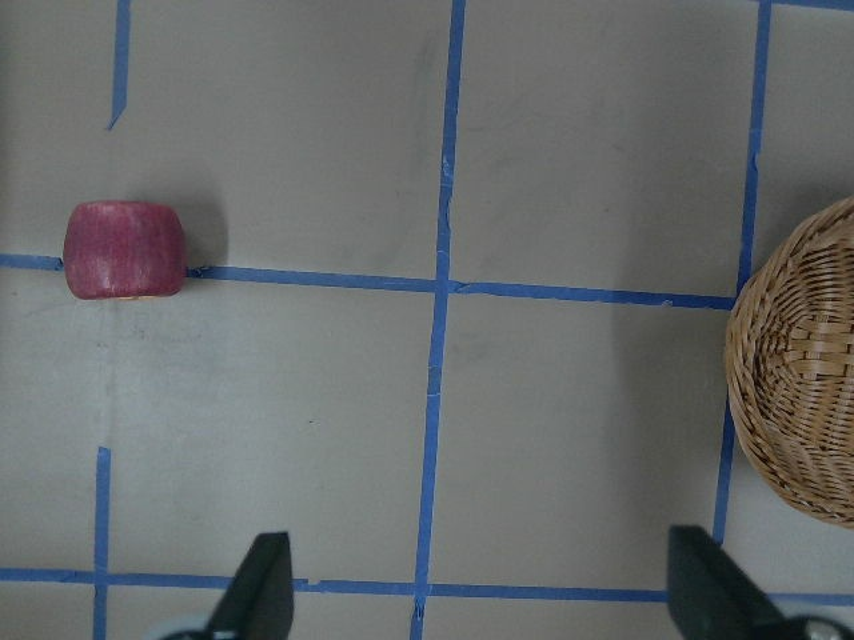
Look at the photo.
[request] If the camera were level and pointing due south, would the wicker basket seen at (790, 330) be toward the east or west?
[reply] west
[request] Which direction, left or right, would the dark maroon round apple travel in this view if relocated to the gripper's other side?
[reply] right
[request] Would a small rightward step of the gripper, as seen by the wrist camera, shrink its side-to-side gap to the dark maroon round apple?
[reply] no
